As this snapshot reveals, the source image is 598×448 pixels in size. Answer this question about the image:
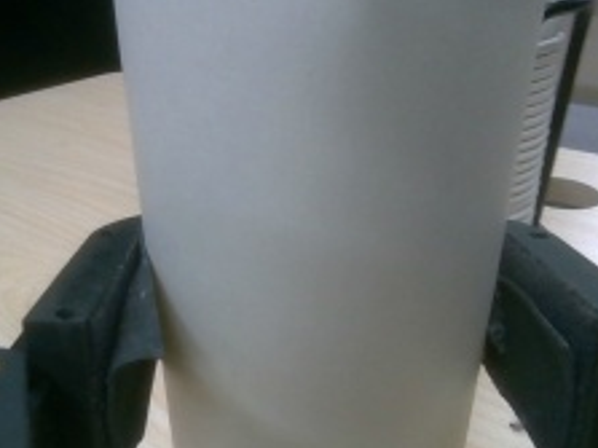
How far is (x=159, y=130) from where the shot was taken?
65mm

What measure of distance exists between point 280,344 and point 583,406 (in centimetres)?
3.6

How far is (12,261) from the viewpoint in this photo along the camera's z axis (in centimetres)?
30.9

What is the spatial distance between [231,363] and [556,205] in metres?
0.336

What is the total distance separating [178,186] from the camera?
6.6 centimetres

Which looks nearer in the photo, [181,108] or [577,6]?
[181,108]

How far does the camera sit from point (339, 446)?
0.073m

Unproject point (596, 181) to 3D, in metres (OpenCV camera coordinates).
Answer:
(0.193, -0.028, 0.392)

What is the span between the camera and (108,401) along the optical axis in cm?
6.6

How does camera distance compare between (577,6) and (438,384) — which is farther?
(577,6)

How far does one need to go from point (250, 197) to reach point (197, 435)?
3.9 cm

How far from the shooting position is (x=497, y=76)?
0.061 m

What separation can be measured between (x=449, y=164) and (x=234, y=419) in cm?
4.1

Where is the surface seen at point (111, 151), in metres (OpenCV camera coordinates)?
(-0.150, -0.058, 0.455)

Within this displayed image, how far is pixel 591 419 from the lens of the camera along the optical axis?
69mm

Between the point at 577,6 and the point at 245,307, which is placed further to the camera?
the point at 577,6

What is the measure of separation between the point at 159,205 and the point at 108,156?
0.399 metres

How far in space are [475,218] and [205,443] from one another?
0.047 m

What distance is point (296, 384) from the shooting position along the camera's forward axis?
7.0cm

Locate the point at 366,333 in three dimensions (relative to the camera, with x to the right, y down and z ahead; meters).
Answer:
(0.007, 0.012, 0.067)

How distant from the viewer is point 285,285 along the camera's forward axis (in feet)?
0.212
